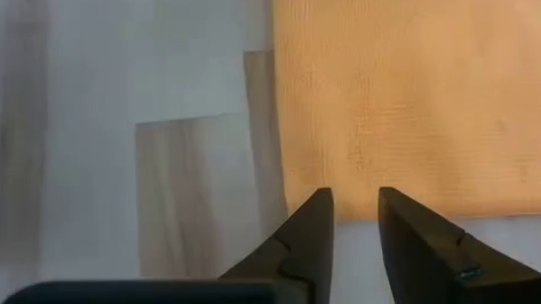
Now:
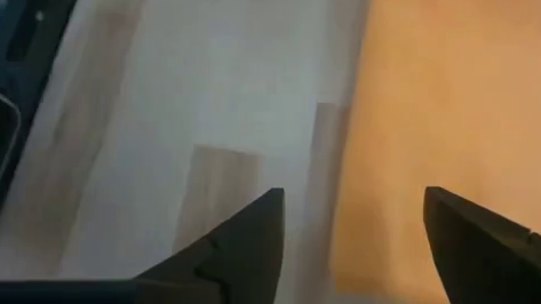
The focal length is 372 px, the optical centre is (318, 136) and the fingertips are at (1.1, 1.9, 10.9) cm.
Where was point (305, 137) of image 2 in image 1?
[238, 88]
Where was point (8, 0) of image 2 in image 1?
out of view
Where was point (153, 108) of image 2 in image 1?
[85, 100]
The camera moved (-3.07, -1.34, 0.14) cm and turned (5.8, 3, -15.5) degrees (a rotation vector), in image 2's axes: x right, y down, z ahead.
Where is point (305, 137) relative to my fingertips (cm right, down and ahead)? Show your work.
Match in image 1: (238, 88)
Lens distortion: small
Corrected for the turn = (238, 88) rotated by (-5.8, -3, 15.5) degrees = (229, 103)
Disparity in x = 229 - 305 = -76 px
Pixels from centre = 229 - 318 = -89 px
Depth = (focal length * move right - pixels from centre * move ahead) / disparity = (372 * (-3.07) - (-89) * 0.14) / (-76) = (-1142.04 - (-12.46)) / (-76) = -1129.58 / (-76) = 14.9 cm
Right of the camera = (x - centre x) * depth / focal length = (305 - 318) * 14.9 / 372 = -0.5 cm
Down from the camera = (y - centre y) * depth / focal length = (137 - 136) * 14.9 / 372 = 0.0 cm
Offset = (right, down, depth) - fingertips = (-0.5, 0.0, 14.9) - (1.1, 1.9, 10.9) = (-1.6, -1.9, 4.0) cm
Between the fingers? no
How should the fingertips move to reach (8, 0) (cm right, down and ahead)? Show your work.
Match in image 1: out of view, so can't triangulate
Depth by eye ≈ 12.5 cm
Right of the camera = (x - centre x) * depth / focal length = (8 - 318) * 12.5 / 372 = -10.4 cm
Down from the camera = (y - centre y) * depth / focal length = (0 - 136) * 12.5 / 372 = -4.6 cm
Offset = (right, down, depth) - fingertips = (-10.4, -4.6, 12.5) - (1.1, 1.9, 10.9) = (-11.5, -6.5, 1.6) cm
Between the fingers? no
